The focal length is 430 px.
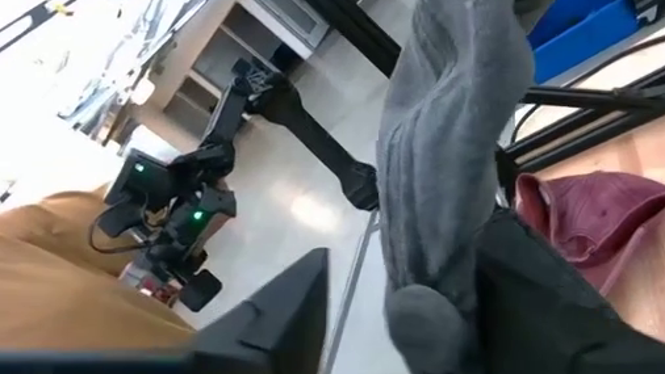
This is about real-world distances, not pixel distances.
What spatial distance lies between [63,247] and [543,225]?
81.3cm

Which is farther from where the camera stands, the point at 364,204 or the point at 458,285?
the point at 364,204

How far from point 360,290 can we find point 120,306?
176.2 centimetres

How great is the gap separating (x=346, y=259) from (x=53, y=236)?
2.15 m

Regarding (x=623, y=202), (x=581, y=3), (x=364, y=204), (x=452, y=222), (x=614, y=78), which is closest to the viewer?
(x=452, y=222)

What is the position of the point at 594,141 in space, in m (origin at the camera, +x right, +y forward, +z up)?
(0.395, 0.618, 0.069)

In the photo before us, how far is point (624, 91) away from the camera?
56.5 cm

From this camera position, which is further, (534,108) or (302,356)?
(534,108)

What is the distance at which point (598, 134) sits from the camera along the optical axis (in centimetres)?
61.0

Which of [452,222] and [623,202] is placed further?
[623,202]

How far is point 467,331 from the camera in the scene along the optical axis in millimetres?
86

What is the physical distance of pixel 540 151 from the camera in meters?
0.69

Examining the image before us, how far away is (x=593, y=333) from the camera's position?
0.197 feet

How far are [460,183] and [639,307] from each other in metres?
0.49

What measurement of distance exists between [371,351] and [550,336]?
6.900 ft

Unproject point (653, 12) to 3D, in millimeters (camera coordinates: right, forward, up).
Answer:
(1409, 1788, 767)

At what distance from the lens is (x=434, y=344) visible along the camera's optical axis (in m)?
0.08

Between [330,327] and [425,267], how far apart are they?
97.98 inches

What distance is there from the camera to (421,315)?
0.08 meters

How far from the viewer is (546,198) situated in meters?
0.57

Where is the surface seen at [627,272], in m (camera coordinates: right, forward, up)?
(0.341, 0.472, -0.099)

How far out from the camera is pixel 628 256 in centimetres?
44.9

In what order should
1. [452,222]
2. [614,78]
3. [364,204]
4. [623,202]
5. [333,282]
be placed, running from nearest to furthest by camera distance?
[452,222] < [623,202] < [614,78] < [364,204] < [333,282]
